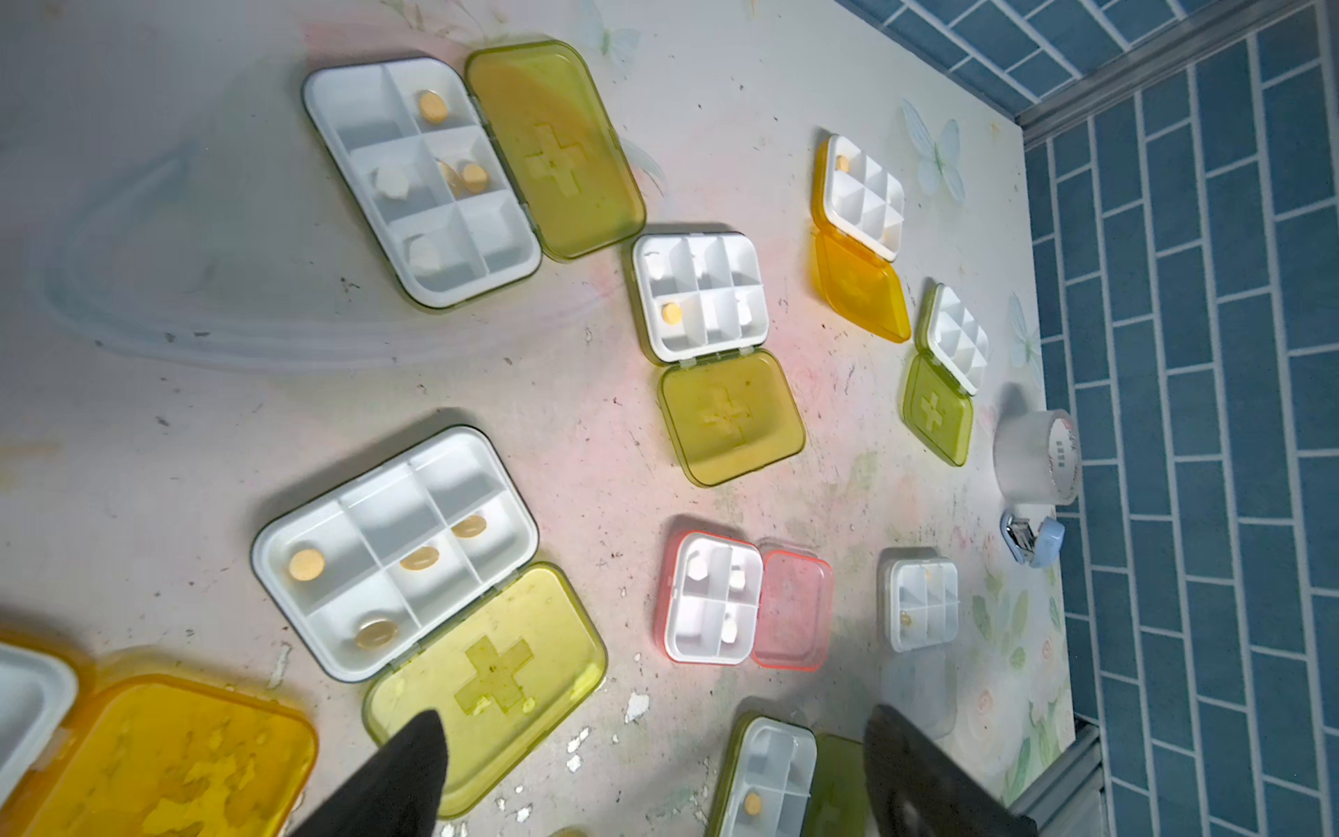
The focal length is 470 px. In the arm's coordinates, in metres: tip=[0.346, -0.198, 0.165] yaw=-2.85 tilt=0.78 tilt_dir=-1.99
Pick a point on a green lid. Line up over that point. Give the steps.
Green lid: pixel (532, 85)
Where the gripper would land: (486, 593)
Offset right in the image: about 0.016 m
Offset up in the image: about 0.242 m
Image right, in the arm's axes = (cos(yaw), sin(yaw)) = (cos(-2.85), sin(-2.85)) = (-0.958, -0.287)
Image up, in the arm's axes = (-sin(yaw), cos(yaw)) = (0.287, -0.958)
Move = offset right * image right + offset up * image up = 0.016 * (-0.958, -0.287) + 0.242 * (0.287, -0.958) = (0.054, -0.236) m
Goal = tip + move = (0.346, -0.198) + (0.054, -0.236) = (0.400, -0.434) m
Distance to move = sqrt(0.054^2 + (-0.236)^2) = 0.242 m
Lined up already (within 0.02 m)? 0.242 >= 0.02, so no
